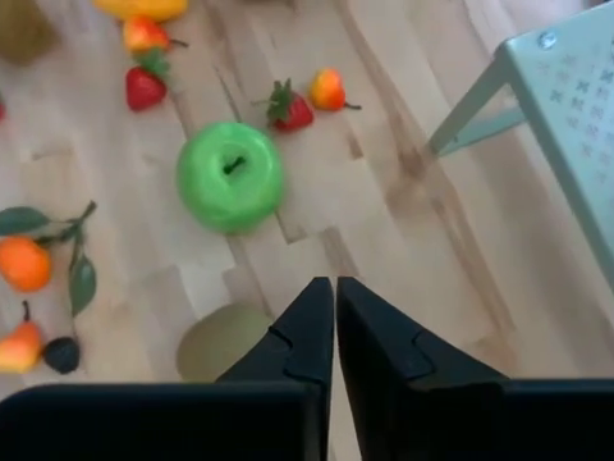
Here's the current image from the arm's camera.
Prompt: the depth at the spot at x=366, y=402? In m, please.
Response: 0.078 m or so.

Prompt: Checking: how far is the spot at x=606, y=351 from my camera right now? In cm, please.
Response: The depth is 33.5 cm.

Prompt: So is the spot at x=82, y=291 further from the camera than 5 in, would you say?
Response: Yes

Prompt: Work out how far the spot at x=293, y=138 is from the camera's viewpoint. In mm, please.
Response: 347 mm.

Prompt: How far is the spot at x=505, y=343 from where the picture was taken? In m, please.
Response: 0.331 m from the camera.

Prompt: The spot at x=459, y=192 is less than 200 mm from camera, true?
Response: No

